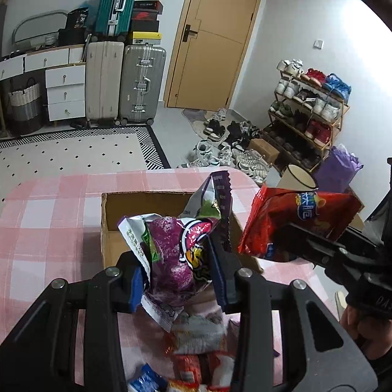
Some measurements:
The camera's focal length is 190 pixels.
I wonder if the purple bag located at 175,256 is further away from the camera than the open box located at 112,229. Yes or no?
no

What's the depth of the desk located at 49,211 in this frame?
31.7 cm

Does point 320,130 or point 102,50 sit farther from the camera?
point 320,130

Is the separation between point 144,152 and the camera under 280 cm? Yes or no?
yes

